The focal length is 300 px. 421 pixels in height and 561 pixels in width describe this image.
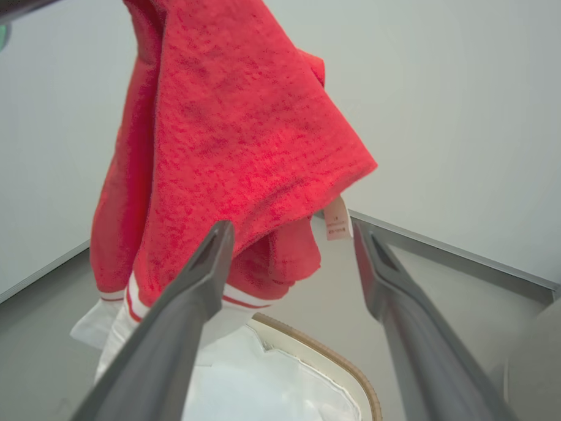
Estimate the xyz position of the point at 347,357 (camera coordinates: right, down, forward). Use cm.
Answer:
(12.3, 26.9, 55.2)

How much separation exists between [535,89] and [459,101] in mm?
111

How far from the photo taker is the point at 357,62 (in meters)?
0.581

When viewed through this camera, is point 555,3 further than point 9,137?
No

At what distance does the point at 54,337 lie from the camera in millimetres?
561

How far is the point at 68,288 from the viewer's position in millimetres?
650

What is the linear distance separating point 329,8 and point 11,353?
0.866 metres

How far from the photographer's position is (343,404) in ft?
1.296

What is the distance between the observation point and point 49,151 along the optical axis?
528 mm

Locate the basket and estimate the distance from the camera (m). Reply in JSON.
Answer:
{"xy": [319, 353], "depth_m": 0.411}

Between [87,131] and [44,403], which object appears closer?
[44,403]

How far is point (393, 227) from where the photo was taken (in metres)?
0.736

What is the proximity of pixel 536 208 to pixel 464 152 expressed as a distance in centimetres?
17.1

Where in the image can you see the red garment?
[233,127]

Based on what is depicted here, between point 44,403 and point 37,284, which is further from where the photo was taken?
point 37,284

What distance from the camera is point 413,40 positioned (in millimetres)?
516

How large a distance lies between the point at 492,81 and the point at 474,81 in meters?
0.026

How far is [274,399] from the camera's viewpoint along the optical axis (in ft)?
1.392

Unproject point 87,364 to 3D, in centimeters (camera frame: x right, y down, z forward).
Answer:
(-34.2, 27.4, 52.6)
